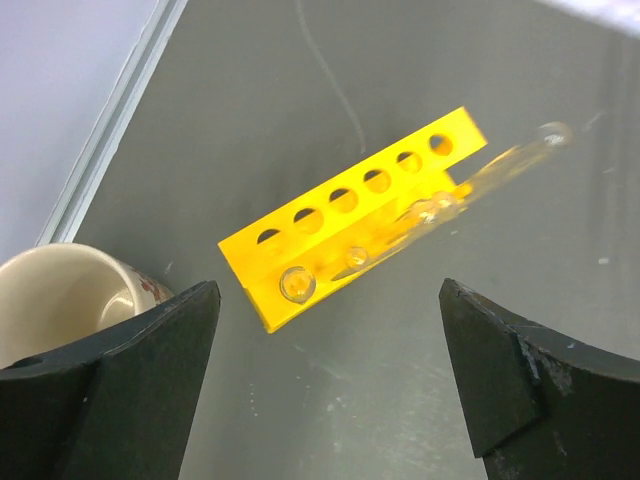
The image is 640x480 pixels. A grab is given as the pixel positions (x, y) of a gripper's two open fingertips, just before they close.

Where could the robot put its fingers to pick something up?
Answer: [[384, 136], [442, 228]]

